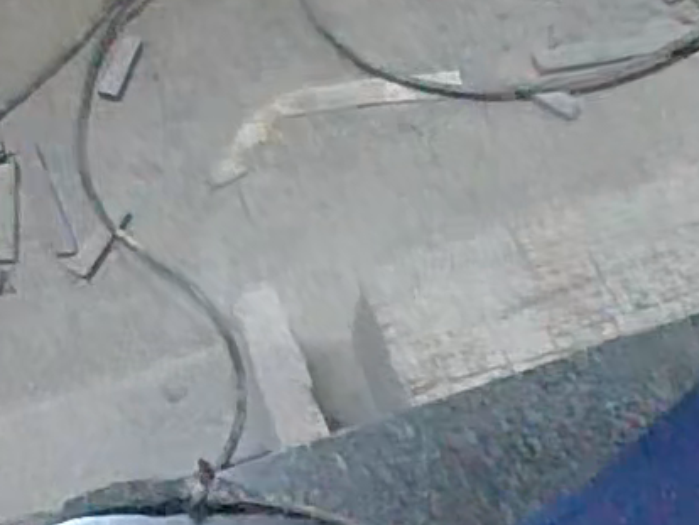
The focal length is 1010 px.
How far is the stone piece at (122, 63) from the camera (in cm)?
90.6
